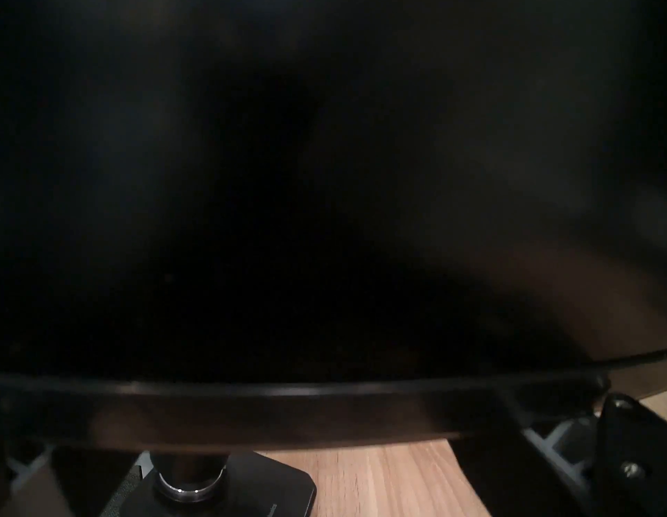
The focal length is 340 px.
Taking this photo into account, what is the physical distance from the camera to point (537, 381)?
0.06m

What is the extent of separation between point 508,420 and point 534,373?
0.46 inches

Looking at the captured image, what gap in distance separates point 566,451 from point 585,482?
1.1cm

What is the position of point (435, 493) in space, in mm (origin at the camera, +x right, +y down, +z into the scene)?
(85, 188, 253)

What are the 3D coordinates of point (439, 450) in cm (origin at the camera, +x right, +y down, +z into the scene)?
(10.1, 17.9, 30.2)

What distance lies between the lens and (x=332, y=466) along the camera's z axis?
260 mm

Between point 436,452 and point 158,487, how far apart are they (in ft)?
0.79

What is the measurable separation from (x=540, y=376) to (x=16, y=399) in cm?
8.7

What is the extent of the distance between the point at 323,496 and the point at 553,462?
0.23 m

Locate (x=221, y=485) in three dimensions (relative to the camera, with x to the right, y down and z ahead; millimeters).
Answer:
(-64, 135, 180)

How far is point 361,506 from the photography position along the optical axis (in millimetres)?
229

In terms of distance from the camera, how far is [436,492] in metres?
0.25

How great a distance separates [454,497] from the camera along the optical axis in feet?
0.82

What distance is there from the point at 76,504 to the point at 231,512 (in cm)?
16.2

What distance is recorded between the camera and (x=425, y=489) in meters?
0.26

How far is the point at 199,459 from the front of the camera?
0.15 m

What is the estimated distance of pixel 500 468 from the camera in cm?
6.9

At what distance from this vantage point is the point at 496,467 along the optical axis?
7.0 centimetres
